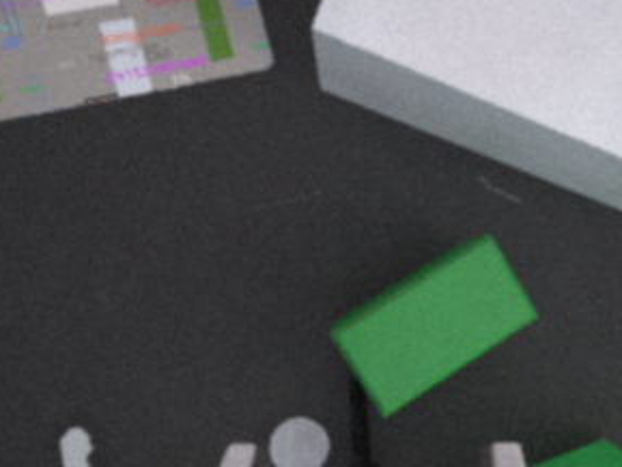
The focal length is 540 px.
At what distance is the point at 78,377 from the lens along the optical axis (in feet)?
0.591

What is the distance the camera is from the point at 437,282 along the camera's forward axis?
14.0cm

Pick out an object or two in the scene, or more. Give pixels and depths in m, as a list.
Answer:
- bolt (360, 435): 0.164 m
- coin (300, 446): 0.171 m
- block (433, 323): 0.139 m
- card (100, 5): 0.188 m

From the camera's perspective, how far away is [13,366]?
0.182m

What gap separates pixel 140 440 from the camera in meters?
0.177
